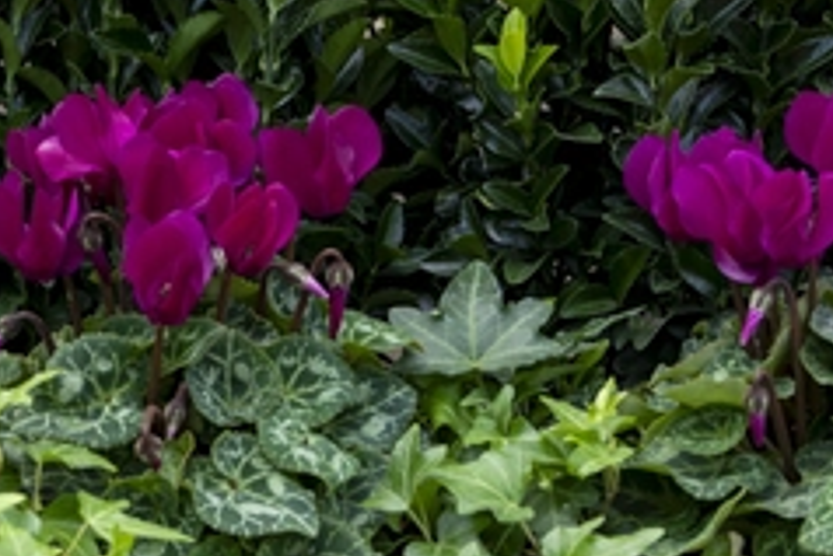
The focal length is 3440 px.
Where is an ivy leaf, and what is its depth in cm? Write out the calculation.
Position in the image: (477, 330)
Endpoints: (393, 326), (568, 347)
Size in pixels = sqrt((568 - 393)^2 + (347 - 326)^2) = 176 px
Physical size: about 5.9 cm
Depth = focal length * physical size / size in pixels = 3440 * 5.9 / 176 = 115.3 cm
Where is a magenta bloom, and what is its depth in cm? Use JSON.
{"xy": [761, 215], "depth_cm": 108.3}
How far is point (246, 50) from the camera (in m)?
1.20
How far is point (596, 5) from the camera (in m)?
1.19
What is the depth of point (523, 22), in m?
1.16
